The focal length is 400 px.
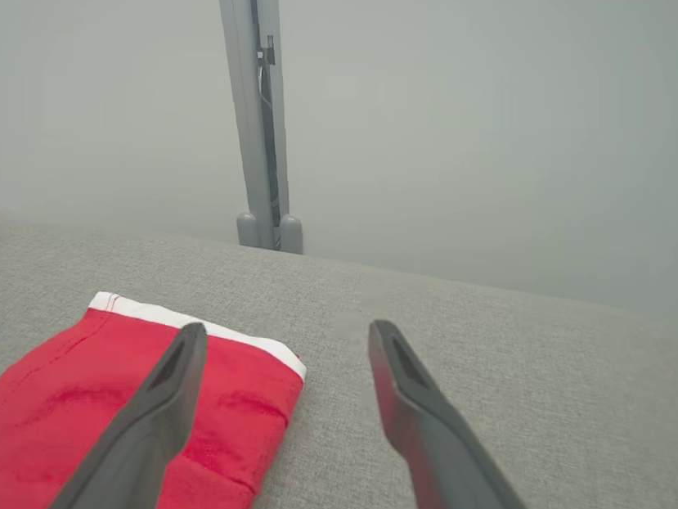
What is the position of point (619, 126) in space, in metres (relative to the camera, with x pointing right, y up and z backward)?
(0.318, 0.146, -0.505)

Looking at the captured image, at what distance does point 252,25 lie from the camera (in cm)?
52.4

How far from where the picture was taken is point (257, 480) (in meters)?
0.181

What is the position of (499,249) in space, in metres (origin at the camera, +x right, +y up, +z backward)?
(0.231, 0.006, -0.630)

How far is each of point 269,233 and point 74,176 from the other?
0.405 metres

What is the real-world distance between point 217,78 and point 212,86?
0.015 metres

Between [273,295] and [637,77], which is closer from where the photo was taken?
[273,295]

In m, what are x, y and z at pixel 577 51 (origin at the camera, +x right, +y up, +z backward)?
(0.255, 0.218, -0.472)

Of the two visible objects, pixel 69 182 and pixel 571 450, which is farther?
pixel 69 182

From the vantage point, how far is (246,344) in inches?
8.85

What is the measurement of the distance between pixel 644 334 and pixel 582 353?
2.51 inches

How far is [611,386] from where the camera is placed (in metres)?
0.277

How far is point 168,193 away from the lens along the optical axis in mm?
704

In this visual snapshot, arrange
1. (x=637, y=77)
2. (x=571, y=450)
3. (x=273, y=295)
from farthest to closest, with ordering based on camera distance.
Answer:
1. (x=637, y=77)
2. (x=273, y=295)
3. (x=571, y=450)

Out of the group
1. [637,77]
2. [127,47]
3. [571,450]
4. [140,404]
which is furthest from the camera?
[127,47]

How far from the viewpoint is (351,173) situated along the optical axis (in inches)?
24.16

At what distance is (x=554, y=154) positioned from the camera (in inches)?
21.16

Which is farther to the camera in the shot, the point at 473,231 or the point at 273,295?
the point at 473,231

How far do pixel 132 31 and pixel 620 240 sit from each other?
72.3 cm

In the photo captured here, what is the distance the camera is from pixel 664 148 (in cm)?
50.7

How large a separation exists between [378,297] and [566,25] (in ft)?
1.193

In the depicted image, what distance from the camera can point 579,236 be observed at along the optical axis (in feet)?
1.935

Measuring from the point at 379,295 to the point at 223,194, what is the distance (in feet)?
1.392
